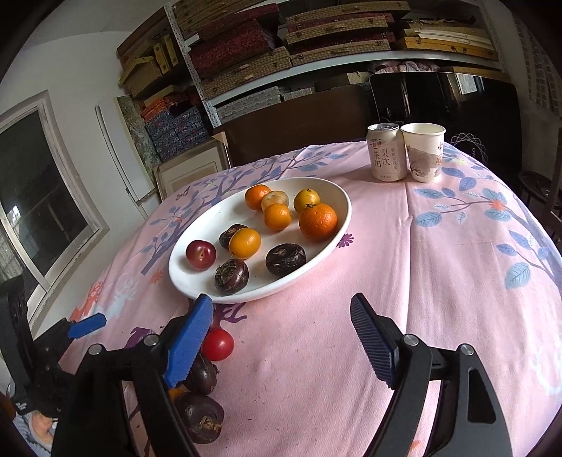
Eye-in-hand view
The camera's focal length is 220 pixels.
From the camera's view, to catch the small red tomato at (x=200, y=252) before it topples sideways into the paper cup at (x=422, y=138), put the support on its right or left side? Right
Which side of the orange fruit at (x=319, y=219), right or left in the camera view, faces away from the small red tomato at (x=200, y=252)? Right
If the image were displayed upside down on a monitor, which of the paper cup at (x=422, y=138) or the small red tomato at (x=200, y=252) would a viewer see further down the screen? The paper cup
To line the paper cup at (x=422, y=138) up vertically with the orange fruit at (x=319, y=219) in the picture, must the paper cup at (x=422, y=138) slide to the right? No
